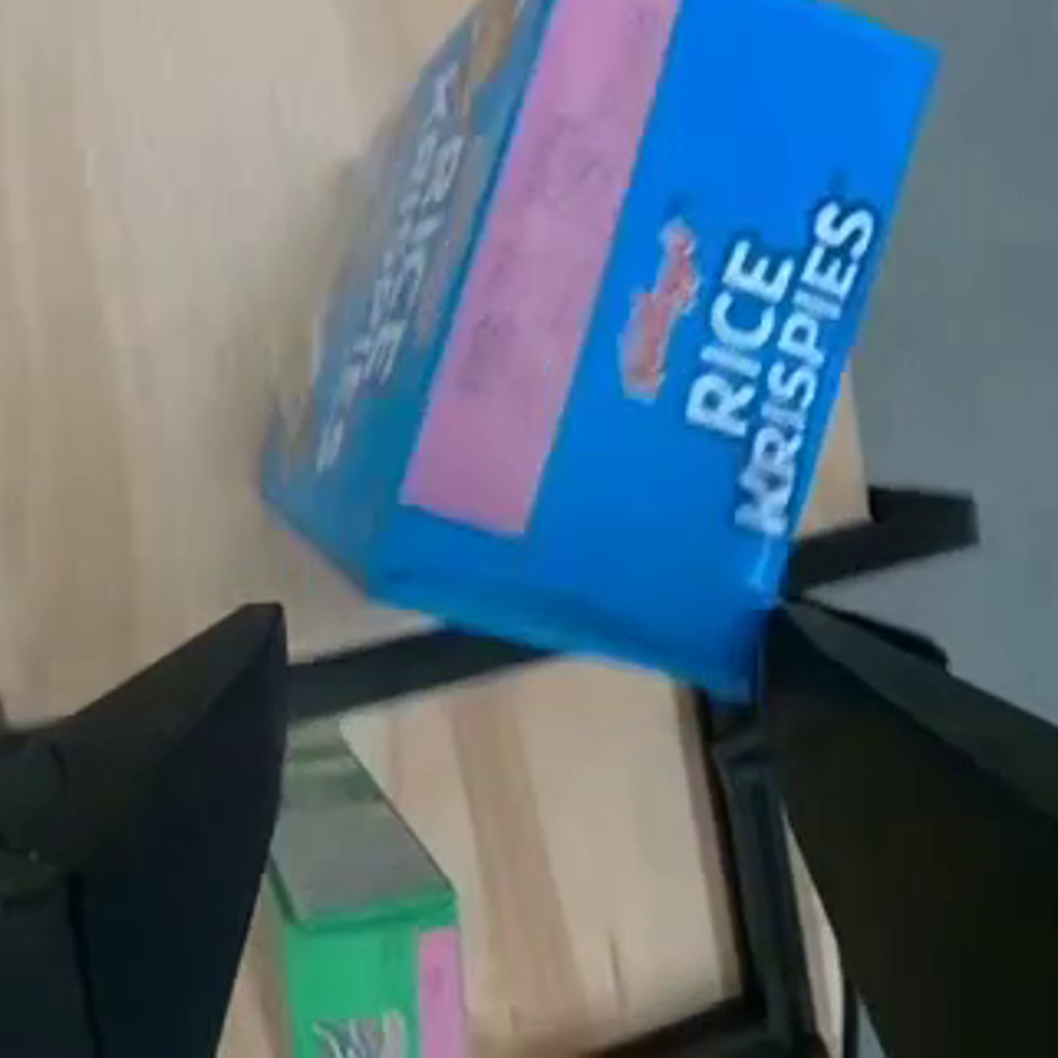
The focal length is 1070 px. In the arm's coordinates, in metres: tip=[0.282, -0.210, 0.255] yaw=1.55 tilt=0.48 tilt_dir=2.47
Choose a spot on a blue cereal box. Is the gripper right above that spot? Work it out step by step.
Blue cereal box: pixel (545, 446)
Going straight down, the gripper lands at: (534, 652)
Gap right in the image: about -0.001 m
Gap up in the image: about 0.021 m
Image right, in the arm's axes = (cos(yaw), sin(yaw)) = (cos(1.55), sin(1.55)) = (0.021, 1.000)
Image up, in the arm's axes = (-sin(yaw), cos(yaw)) = (-1.000, 0.021)
Move = gap right * image right + gap up * image up = -0.001 * (0.021, 1.000) + 0.021 * (-1.000, 0.021) = (-0.021, -0.001) m
Goal = tip + move = (0.282, -0.210) + (-0.021, -0.001) = (0.261, -0.211) m
Length of the move = sqrt((-0.021)^2 + (-0.001)^2) = 0.021 m
Lined up (within 0.02 m)? 0.021 >= 0.02, so no
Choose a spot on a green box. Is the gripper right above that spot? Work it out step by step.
Green box: pixel (364, 894)
Going straight down, the gripper lands at: (534, 652)
Gap right in the image: about 0.019 m, after correcting for the viewing angle (in raw pixels, the point is left of the landing spot)
Gap up in the image: about -0.083 m
Image right, in the arm's axes = (cos(yaw), sin(yaw)) = (cos(1.55), sin(1.55)) = (0.021, 1.000)
Image up, in the arm's axes = (-sin(yaw), cos(yaw)) = (-1.000, 0.021)
Move = gap right * image right + gap up * image up = 0.019 * (0.021, 1.000) + (-0.083) * (-1.000, 0.021) = (0.083, 0.017) m
Goal = tip + move = (0.282, -0.210) + (0.083, 0.017) = (0.365, -0.193) m
Length of the move = sqrt(0.083^2 + 0.017^2) = 0.085 m
Lined up (within 0.02 m)? 0.085 >= 0.02, so no
